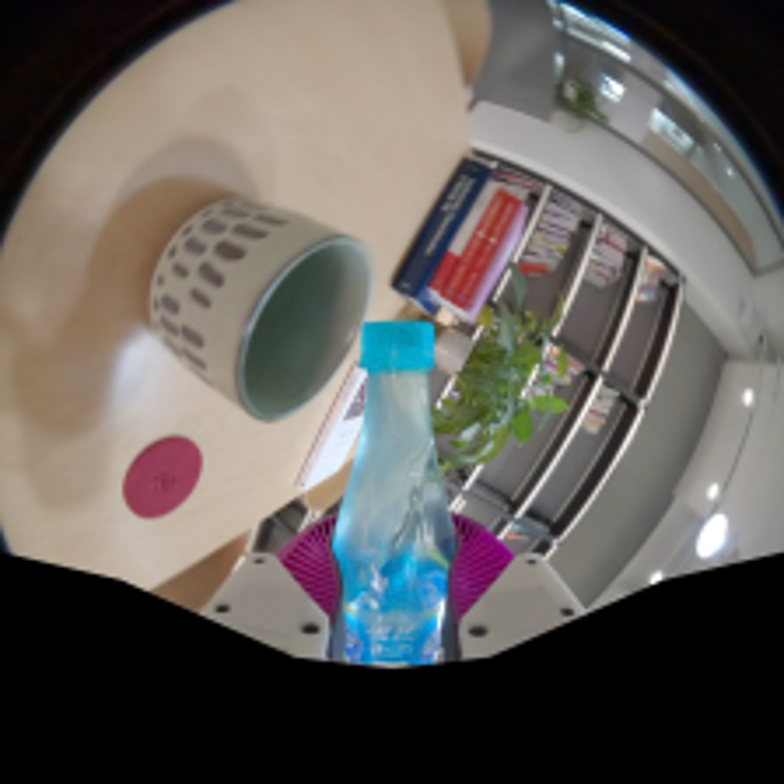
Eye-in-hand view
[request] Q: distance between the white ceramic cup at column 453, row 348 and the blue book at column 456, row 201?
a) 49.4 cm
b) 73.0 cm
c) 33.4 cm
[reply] c)
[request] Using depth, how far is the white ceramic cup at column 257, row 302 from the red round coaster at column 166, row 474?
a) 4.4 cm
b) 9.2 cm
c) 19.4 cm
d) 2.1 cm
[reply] c)
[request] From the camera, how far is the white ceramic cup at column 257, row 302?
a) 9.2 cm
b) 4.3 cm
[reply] a)
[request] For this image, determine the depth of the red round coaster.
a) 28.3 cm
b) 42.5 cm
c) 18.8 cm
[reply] c)
